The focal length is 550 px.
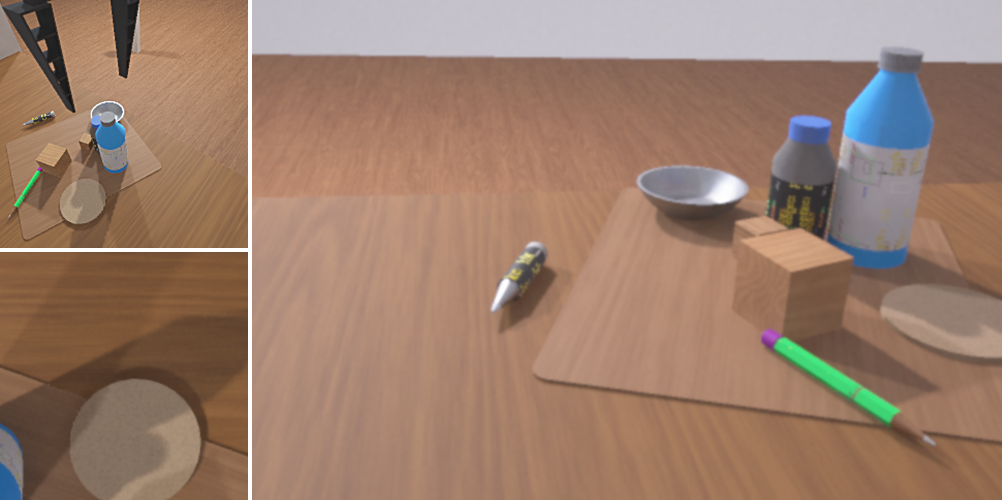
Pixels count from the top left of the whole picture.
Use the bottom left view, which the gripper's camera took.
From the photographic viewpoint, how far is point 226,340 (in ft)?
1.431

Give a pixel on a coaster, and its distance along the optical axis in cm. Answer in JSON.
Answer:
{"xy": [135, 443], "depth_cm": 42.8}

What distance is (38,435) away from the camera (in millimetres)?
418

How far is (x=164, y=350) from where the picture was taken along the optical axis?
429mm

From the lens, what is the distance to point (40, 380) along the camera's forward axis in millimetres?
414

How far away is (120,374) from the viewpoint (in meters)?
0.425
